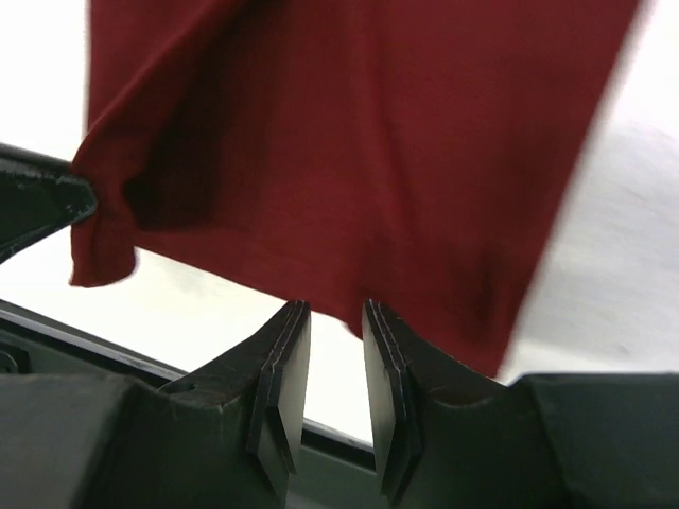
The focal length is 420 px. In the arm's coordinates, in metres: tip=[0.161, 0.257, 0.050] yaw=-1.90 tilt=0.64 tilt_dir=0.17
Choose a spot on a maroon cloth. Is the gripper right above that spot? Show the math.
Maroon cloth: at (333, 154)
Going straight down, the gripper lands at: (363, 266)
Offset right in the image ~ -0.015 m
Offset up in the image ~ 0.049 m
Image right, in the arm's axes = (cos(yaw), sin(yaw)) = (cos(-1.90), sin(-1.90)) = (-0.323, -0.946)
Image up, in the arm's axes = (-sin(yaw), cos(yaw)) = (0.946, -0.323)
Move = offset right * image right + offset up * image up = -0.015 * (-0.323, -0.946) + 0.049 * (0.946, -0.323) = (0.051, -0.002) m
Target = tip + move = (0.161, 0.257) + (0.051, -0.002) = (0.212, 0.255) m
Length of the move = sqrt(0.051**2 + (-0.002)**2) = 0.051 m
Lined up (within 0.02 m)? 0.051 >= 0.02, so no
